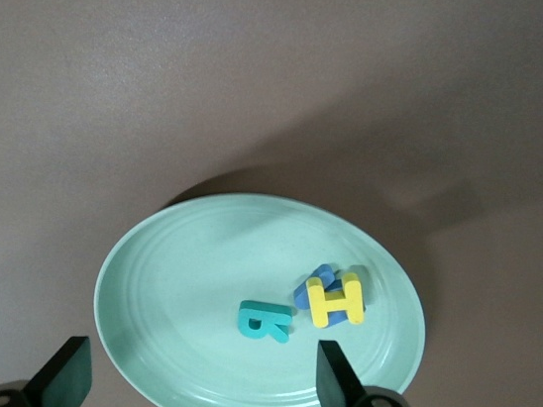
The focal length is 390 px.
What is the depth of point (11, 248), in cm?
26.7
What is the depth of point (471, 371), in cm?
25.1
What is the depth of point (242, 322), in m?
0.246
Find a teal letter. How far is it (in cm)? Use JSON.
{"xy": [263, 322], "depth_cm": 24.3}
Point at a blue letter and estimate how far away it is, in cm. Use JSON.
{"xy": [301, 297], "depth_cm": 23.0}
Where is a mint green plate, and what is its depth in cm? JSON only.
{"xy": [186, 288], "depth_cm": 25.2}
